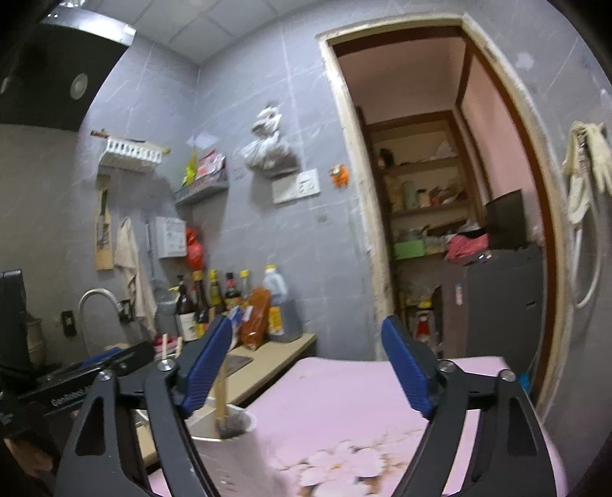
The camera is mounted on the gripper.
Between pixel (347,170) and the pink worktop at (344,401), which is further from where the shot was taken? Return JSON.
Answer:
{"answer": "pixel (347,170)"}
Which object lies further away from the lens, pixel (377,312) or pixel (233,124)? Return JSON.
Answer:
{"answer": "pixel (233,124)"}
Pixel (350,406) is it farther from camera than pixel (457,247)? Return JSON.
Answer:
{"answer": false}
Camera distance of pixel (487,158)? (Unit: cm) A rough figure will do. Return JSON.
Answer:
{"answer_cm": 118}
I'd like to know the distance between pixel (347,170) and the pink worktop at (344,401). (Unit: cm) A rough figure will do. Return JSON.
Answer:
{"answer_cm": 64}
